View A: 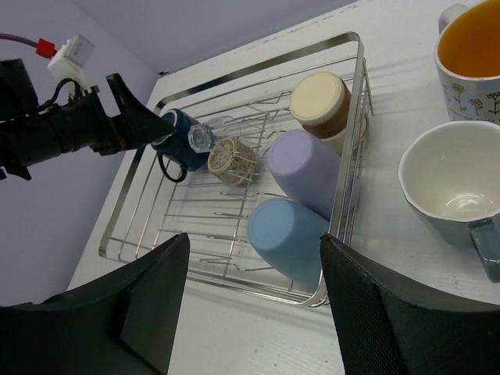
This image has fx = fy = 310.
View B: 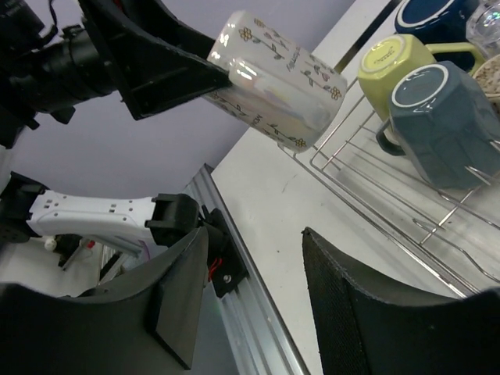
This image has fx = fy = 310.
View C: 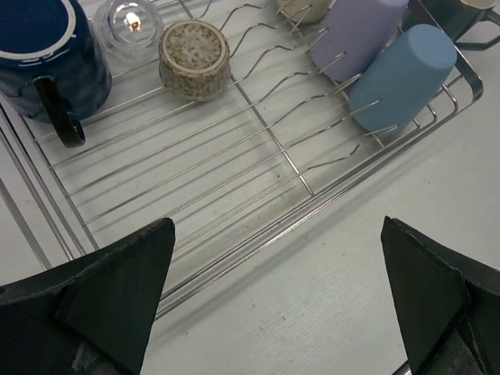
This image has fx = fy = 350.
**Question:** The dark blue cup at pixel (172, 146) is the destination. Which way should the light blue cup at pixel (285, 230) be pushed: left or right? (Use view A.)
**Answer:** left

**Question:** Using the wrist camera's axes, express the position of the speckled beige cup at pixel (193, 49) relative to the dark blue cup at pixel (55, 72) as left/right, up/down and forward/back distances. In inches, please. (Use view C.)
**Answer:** right: 3.2 / up: 1.8 / forward: 3.0

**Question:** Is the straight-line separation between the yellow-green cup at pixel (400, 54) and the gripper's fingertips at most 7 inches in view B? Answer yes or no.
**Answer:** No

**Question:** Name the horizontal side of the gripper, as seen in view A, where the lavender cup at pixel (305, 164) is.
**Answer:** right

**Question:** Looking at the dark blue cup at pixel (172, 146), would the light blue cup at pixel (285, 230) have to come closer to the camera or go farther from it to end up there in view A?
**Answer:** farther

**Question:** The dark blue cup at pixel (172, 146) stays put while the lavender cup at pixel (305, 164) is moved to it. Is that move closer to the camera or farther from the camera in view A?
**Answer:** farther

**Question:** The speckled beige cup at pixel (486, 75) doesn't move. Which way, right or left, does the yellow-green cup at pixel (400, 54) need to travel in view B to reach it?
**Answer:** right

